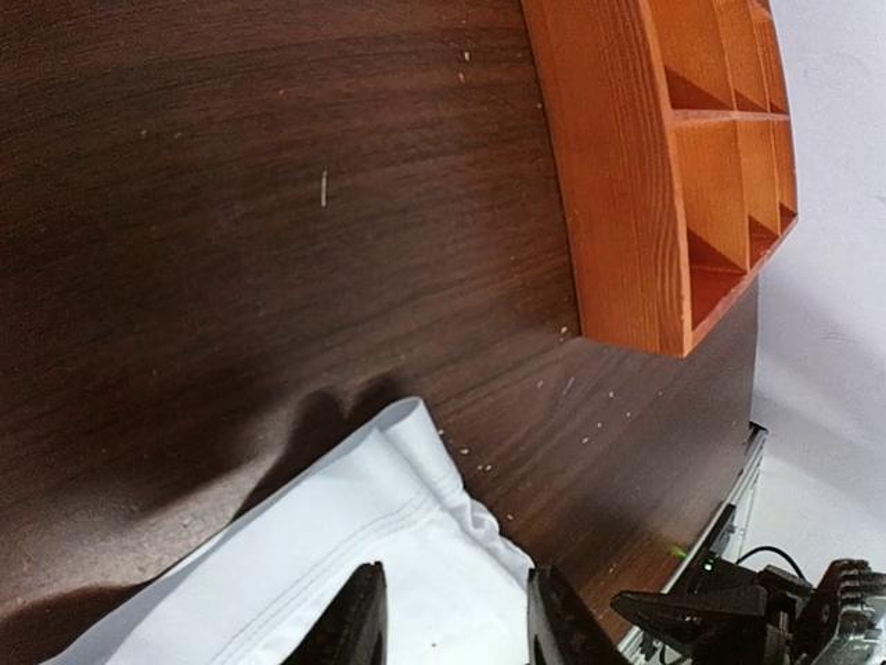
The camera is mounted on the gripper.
If the end effector travels 0.018 metres straight along where it's pointed, does it stop short of the white cloth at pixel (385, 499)?
Yes

the depth at the orange wooden divided tray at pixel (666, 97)? Report lengths in meters. Roughly is fine. Digits only.
0.13

Is the white cloth right of the gripper or left of it?
left

